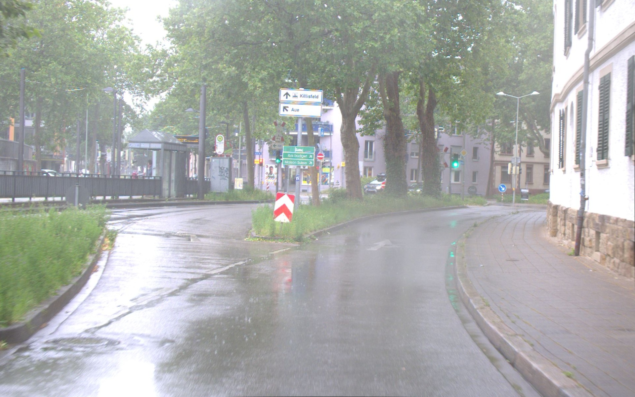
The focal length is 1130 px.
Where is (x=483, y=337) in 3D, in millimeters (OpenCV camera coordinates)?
(1695, 1427, 11408)

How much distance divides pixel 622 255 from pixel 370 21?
24985 millimetres

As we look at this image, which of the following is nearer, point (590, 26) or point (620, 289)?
point (620, 289)

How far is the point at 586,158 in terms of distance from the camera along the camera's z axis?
25225 mm

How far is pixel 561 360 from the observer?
922 cm

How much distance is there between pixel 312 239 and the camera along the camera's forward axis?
29877mm

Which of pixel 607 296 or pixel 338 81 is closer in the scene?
pixel 607 296

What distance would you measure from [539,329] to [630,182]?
823 centimetres

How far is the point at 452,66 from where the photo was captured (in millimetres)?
52909

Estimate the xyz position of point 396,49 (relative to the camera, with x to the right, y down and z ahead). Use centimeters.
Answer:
(290, -514, 4047)

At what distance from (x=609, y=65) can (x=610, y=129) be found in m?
1.28

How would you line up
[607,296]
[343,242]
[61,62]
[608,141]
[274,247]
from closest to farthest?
[607,296]
[608,141]
[274,247]
[343,242]
[61,62]

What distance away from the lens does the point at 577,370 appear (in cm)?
864

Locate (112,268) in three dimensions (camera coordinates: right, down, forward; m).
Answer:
(-3.21, 1.16, 17.96)

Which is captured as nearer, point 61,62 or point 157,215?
point 157,215

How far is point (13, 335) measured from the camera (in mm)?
10155

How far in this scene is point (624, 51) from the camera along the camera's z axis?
63.5 ft

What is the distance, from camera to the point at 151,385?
324 inches

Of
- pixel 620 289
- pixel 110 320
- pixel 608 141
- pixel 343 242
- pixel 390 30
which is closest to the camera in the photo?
pixel 110 320

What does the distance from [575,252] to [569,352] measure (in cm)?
1408

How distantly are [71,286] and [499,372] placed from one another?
246 inches

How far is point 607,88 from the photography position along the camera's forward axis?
2171cm

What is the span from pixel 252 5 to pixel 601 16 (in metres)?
17.7
